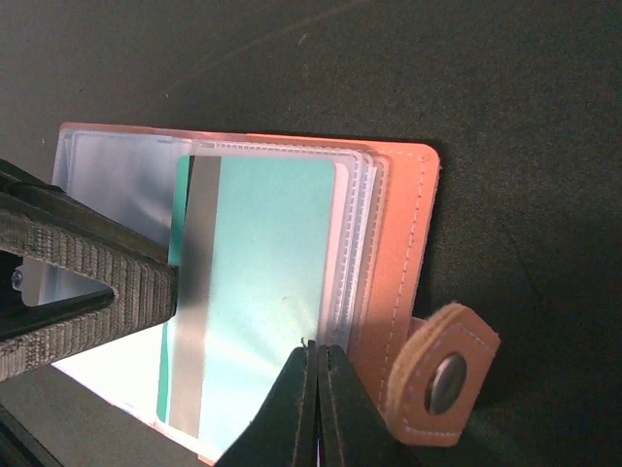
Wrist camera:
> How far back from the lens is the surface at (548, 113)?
8.0 centimetres
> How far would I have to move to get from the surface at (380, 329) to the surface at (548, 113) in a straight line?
6.0 centimetres
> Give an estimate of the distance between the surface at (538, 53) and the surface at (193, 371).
12.1 centimetres
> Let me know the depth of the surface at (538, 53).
8.1 centimetres
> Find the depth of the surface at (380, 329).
9.2 centimetres
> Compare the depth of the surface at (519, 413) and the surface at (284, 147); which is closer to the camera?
the surface at (519, 413)
